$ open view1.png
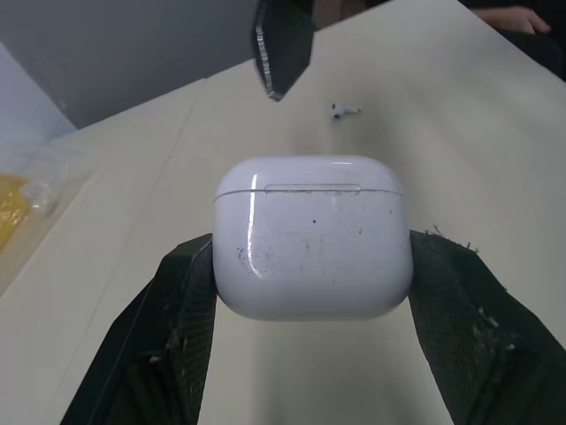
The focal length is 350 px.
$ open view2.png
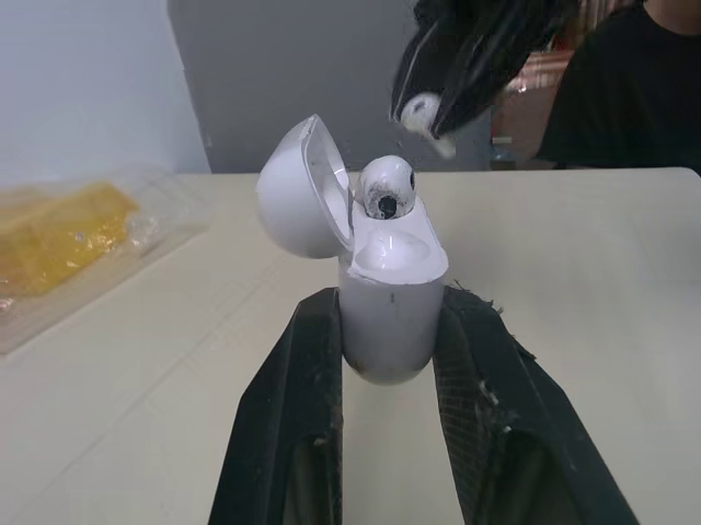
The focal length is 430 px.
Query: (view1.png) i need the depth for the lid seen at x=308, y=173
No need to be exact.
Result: I'd say 9cm.
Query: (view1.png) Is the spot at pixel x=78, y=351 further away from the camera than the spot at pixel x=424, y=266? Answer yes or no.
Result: Yes.
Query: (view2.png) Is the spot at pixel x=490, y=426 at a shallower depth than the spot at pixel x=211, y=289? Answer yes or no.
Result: Yes.
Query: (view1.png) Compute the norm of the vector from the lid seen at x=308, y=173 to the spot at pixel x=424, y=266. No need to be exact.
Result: It's about 4cm.
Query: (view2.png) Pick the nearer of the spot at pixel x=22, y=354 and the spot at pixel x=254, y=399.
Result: Looks like the spot at pixel x=254, y=399.
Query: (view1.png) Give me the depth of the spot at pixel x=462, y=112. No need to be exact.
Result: The spot at pixel x=462, y=112 sits about 28cm away.
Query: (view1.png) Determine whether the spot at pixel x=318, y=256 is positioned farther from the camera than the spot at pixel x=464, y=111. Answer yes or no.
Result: No.
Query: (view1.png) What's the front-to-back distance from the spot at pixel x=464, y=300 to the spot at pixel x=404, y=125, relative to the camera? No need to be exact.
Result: By about 23cm.
